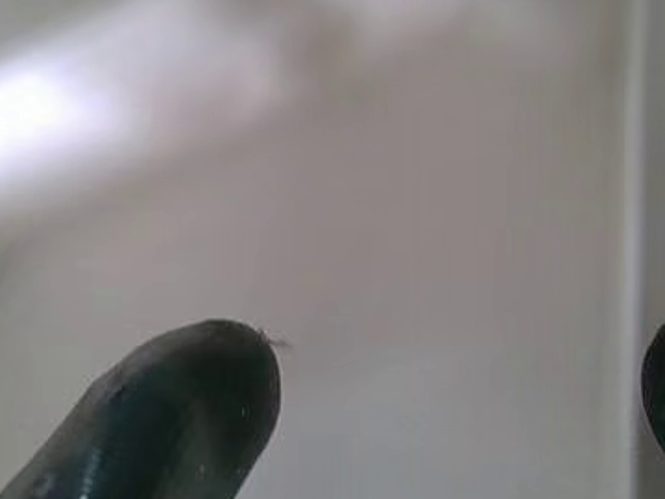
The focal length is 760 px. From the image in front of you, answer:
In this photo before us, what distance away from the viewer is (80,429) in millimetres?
67

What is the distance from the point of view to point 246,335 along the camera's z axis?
97 millimetres

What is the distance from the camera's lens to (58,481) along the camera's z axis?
6.2 centimetres

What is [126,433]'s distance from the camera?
0.219ft

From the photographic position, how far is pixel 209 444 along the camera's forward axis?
0.255 ft
